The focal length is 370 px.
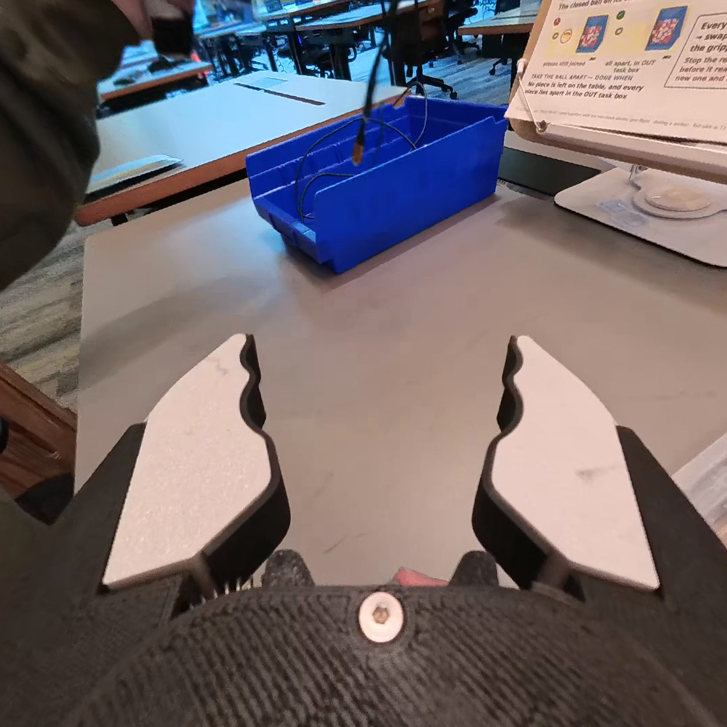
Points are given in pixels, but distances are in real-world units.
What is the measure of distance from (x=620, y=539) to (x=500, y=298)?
0.329 meters

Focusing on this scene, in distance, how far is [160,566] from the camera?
0.062m

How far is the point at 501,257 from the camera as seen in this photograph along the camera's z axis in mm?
407

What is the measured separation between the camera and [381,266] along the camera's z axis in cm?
44.4

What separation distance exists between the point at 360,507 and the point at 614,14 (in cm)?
46.4

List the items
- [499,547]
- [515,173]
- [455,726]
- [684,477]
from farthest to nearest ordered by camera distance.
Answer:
[515,173] → [684,477] → [499,547] → [455,726]

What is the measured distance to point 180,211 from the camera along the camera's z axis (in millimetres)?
709

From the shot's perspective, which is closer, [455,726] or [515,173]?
[455,726]

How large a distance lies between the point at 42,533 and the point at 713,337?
58.1 cm

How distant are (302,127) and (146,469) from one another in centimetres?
89.0

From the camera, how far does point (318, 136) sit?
0.537m

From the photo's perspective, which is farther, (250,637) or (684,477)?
(684,477)

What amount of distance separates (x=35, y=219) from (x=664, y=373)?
51.6 centimetres

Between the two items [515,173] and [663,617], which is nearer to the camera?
[663,617]

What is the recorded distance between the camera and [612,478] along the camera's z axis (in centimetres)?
7.2

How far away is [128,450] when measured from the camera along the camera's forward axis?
0.269 feet

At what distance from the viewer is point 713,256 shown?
1.094 ft

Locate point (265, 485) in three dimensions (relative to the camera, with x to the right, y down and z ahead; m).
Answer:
(-0.019, 0.023, 0.074)

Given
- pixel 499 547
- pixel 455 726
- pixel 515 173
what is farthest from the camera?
pixel 515 173

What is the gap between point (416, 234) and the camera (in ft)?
1.568

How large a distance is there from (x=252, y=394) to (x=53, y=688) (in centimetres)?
6.1

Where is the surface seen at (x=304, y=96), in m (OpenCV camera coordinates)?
(-0.162, -0.743, 1.029)

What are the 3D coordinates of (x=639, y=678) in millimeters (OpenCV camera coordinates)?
(33, 38, 44)
